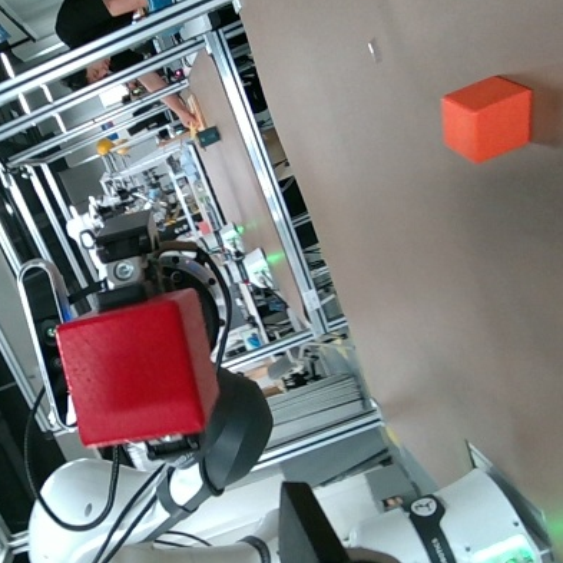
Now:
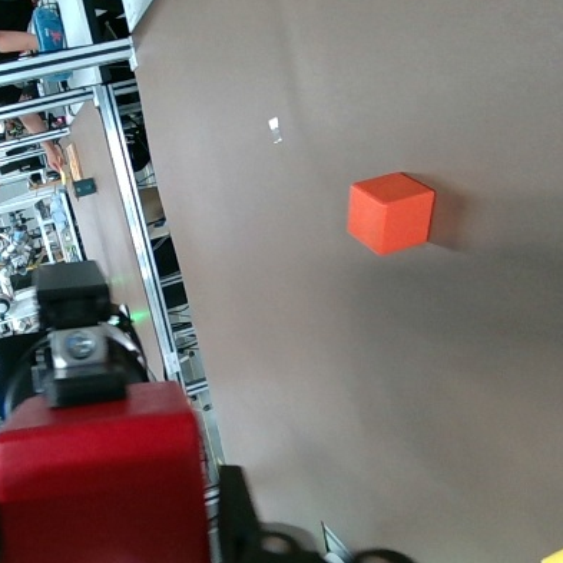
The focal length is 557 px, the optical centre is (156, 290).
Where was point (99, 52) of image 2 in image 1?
[205, 0]
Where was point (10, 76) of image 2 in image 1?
[126, 41]
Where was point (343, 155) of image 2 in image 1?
[440, 67]
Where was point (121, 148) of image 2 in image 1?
[238, 92]
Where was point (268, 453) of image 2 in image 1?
[408, 378]
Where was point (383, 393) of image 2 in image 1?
[507, 303]
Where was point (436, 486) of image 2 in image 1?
out of view
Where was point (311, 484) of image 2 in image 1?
[451, 404]
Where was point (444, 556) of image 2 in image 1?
out of view
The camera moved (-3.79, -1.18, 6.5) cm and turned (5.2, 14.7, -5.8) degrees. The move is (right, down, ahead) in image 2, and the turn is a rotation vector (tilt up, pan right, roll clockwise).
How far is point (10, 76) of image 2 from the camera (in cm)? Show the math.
Match in image 1: (126, 41)
Lens distortion: small
Without the rotation = (126, 41) rotated by (-5.2, -14.7, 5.8) degrees = (5, 82)
Parallax in y = 82 - 76 = 6 px, too small to triangulate
Depth by eye ≈ 126.7 cm
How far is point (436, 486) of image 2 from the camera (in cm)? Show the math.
Match in image 1: out of view, so can't triangulate
Depth by eye ≈ 56.8 cm
